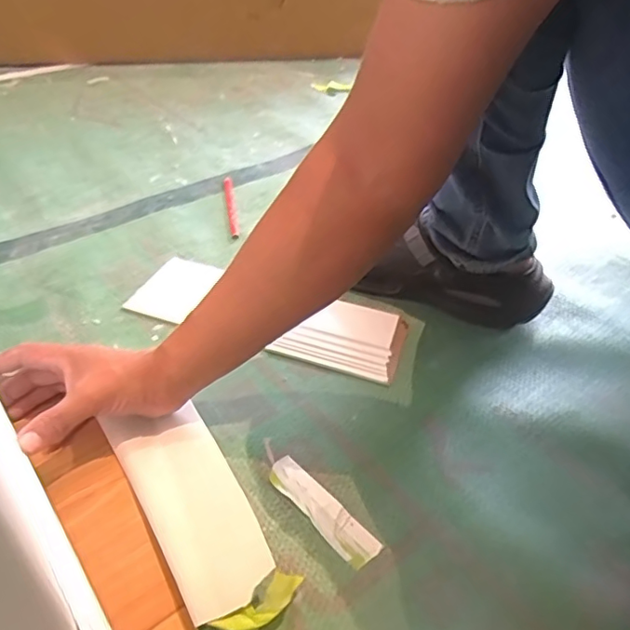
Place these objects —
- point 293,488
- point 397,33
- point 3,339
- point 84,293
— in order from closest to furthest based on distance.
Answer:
point 397,33 < point 293,488 < point 3,339 < point 84,293

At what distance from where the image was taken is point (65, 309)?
0.600 meters

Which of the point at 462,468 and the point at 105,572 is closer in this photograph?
the point at 105,572

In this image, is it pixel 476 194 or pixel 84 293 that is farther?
pixel 84 293

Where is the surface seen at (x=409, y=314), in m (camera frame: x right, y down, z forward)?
(0.106, -0.001, 0.621)

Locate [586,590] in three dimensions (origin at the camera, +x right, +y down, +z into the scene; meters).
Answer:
(0.200, 0.204, 0.413)

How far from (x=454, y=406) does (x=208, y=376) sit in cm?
23.9

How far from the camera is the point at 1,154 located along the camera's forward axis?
83.9 cm

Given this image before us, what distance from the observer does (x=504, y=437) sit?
51.8 cm

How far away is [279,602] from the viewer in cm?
36.3

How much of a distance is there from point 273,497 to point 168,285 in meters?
0.303

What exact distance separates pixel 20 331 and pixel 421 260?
437 millimetres

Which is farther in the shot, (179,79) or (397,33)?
(179,79)

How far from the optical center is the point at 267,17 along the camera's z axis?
129.5 cm

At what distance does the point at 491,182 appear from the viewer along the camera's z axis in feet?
1.632

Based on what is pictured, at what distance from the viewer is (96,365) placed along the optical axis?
44.4 centimetres

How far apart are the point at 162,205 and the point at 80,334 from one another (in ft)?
0.904

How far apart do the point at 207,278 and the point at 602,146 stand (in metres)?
0.431

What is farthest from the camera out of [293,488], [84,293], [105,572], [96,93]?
[96,93]

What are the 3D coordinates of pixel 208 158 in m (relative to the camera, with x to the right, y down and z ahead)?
(-0.177, -0.259, 0.897)

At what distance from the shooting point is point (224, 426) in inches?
19.73

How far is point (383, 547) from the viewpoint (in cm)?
42.8

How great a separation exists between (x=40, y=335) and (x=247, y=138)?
1.826ft
